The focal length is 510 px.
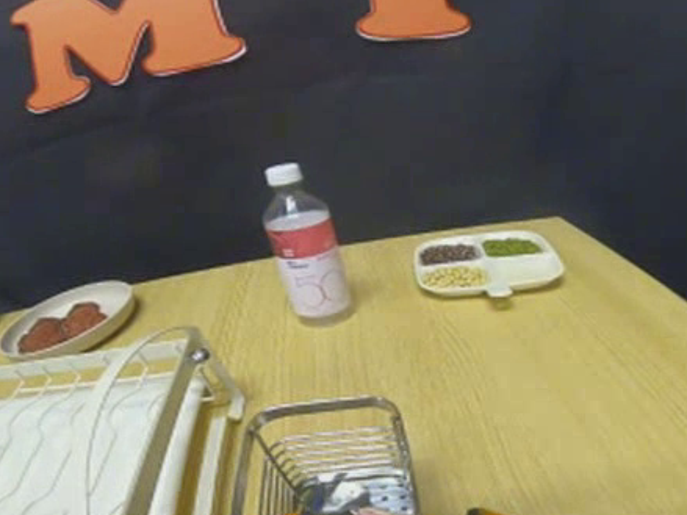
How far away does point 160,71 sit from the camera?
64.6 cm

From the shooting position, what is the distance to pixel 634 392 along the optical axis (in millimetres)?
322

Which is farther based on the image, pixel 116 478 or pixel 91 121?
pixel 91 121

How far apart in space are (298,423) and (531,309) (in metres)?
0.242

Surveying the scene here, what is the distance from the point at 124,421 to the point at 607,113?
75.7cm

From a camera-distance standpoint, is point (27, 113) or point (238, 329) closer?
point (238, 329)

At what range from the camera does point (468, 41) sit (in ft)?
2.081

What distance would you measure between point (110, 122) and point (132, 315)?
1.075ft

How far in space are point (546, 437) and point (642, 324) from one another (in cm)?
16.7

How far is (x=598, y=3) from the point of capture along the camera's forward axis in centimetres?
59.5

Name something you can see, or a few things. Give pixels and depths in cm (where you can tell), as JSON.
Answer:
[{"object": "table", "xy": [611, 421], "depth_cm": 30.2}, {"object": "dish rack", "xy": [16, 467], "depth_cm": 34.8}, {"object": "bottle", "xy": [304, 248], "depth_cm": 45.1}, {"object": "wire basket", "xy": [323, 475]}]

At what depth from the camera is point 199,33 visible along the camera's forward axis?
0.624 m

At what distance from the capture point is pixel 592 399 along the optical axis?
327mm

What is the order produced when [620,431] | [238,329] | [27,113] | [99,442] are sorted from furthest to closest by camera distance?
[27,113] → [238,329] → [99,442] → [620,431]

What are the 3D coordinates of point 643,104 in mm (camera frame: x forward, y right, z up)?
(651, 438, 288)

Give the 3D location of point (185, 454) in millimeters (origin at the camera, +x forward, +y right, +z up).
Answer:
(337, -119, -160)

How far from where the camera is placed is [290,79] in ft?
2.162

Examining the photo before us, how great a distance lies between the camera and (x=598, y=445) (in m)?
0.286
